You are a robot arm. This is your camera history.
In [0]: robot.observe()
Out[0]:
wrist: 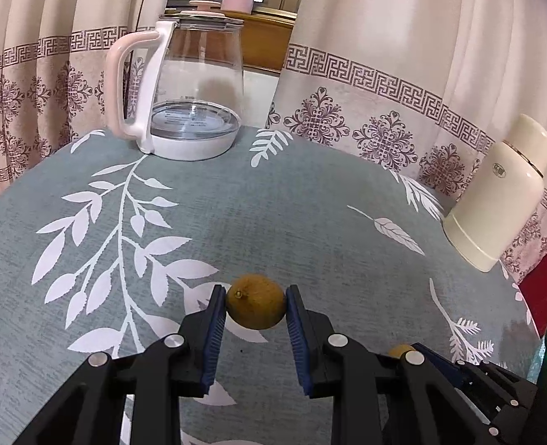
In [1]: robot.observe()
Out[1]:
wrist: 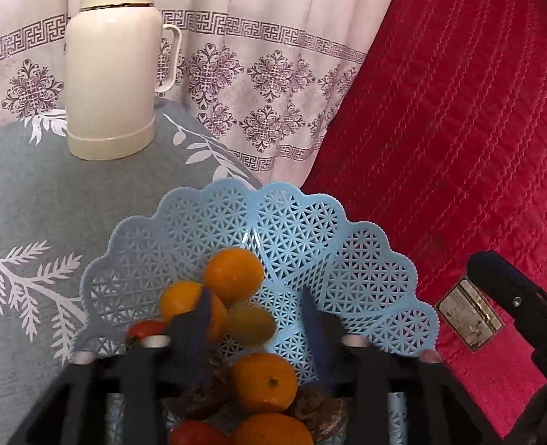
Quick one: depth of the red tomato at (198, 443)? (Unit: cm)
7.4 cm
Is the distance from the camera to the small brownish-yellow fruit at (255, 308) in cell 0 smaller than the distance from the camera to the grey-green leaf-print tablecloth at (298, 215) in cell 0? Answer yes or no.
yes
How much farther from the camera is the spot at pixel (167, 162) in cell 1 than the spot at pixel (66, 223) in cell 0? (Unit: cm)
10.1 cm
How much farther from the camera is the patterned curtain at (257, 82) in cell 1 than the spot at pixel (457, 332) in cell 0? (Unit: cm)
41.8 cm
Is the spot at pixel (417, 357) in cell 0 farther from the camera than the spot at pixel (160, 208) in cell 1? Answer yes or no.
no
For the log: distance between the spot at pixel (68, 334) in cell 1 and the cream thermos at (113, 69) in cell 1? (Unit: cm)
24.9 cm
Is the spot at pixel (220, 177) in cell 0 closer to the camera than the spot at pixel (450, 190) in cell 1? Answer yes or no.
yes
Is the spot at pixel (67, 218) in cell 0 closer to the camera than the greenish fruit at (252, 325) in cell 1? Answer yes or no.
no
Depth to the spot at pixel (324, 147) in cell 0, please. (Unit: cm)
43.7 cm
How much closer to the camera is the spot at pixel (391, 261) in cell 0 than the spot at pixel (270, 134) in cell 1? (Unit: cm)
47.8 cm
